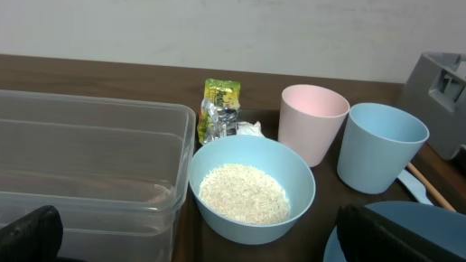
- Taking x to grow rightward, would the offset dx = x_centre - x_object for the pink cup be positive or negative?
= negative
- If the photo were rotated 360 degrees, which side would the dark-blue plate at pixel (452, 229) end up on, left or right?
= right
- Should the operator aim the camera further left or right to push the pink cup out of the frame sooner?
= left
